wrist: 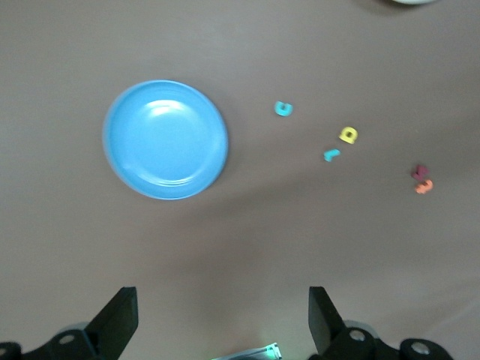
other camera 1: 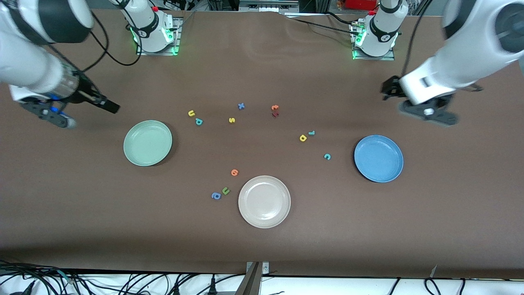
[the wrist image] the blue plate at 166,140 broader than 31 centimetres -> No.
